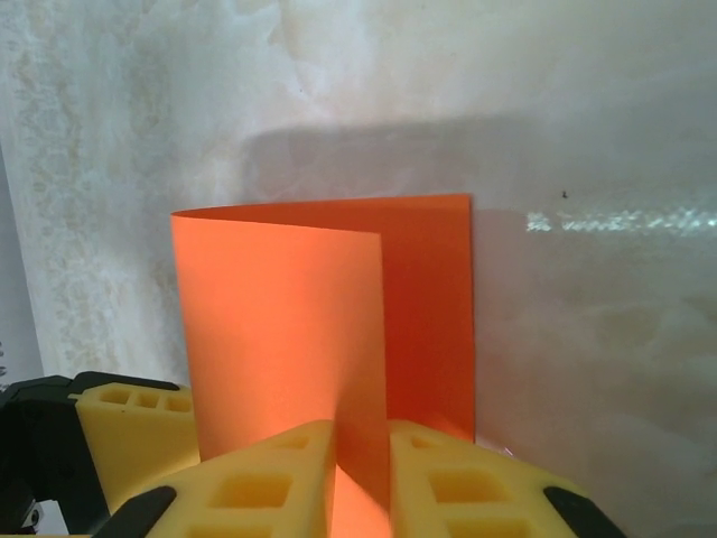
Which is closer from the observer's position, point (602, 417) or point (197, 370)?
point (602, 417)

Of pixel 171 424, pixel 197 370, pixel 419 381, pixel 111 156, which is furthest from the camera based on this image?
pixel 111 156

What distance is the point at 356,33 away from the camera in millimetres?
103

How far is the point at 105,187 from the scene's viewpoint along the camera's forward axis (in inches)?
10.05

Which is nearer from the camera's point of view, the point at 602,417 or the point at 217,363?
the point at 602,417

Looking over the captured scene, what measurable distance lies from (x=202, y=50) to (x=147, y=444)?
0.140 metres

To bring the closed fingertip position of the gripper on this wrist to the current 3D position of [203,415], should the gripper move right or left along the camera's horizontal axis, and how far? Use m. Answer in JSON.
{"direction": "left", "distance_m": 0.045}

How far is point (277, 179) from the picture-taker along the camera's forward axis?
0.134 metres

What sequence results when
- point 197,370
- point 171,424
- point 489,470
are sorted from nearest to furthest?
point 489,470, point 197,370, point 171,424

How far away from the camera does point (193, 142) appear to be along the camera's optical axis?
6.65 inches

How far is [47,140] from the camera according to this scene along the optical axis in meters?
0.341

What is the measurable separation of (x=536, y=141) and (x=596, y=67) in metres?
0.014

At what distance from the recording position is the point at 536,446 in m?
0.087

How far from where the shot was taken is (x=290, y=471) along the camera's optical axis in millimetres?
68

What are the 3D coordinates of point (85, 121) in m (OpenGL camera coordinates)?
(-0.165, 0.092, -0.264)

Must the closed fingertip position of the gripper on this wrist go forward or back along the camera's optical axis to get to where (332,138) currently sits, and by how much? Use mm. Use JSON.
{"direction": "forward", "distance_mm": 21}

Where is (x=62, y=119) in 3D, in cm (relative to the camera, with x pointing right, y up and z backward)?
(-20.6, 10.7, -30.2)

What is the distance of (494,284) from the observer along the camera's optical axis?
0.088 meters

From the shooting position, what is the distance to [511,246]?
8.4cm

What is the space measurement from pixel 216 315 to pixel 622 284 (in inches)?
3.46

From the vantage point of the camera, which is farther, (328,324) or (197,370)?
(197,370)

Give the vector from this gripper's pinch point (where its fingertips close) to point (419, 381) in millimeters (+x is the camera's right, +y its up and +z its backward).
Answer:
(13, 11, -4)

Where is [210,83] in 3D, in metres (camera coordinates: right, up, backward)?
(-0.052, 0.066, -0.153)

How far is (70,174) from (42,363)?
0.352 metres

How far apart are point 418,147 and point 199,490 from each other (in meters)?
0.076

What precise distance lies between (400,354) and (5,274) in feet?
2.096

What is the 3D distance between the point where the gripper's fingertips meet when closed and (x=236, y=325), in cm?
3.9
